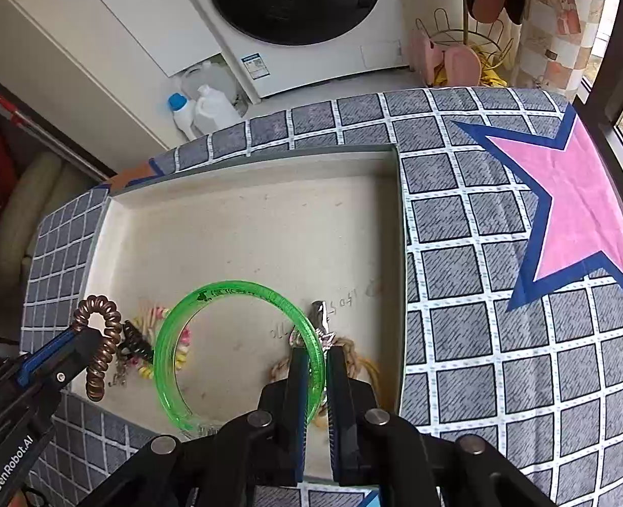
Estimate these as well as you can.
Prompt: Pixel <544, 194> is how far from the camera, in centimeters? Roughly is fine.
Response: 19 cm

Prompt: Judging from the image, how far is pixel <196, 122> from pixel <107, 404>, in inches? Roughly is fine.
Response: 38 in

